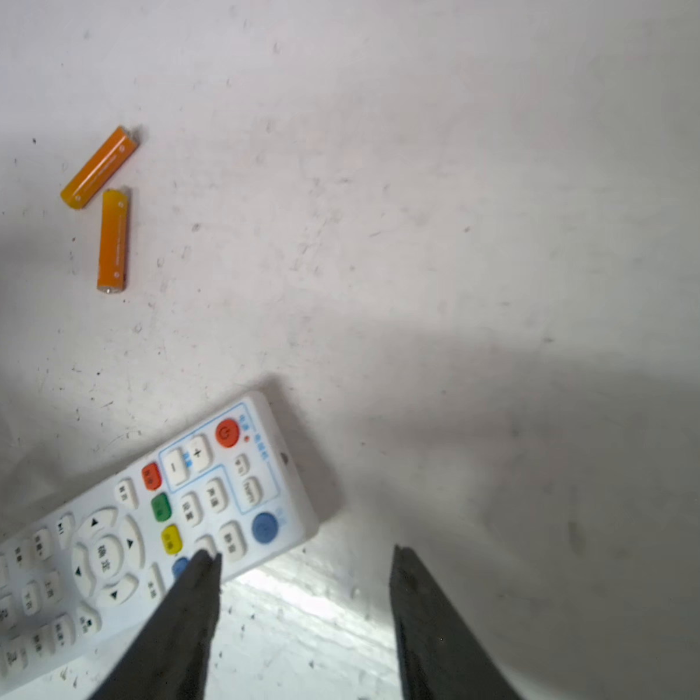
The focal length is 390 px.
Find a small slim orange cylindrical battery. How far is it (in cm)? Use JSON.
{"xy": [117, 149], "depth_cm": 18.1}
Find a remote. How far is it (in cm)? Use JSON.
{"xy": [74, 581], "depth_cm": 14.6}
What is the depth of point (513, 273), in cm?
12.6
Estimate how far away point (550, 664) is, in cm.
10.9
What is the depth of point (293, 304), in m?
0.15
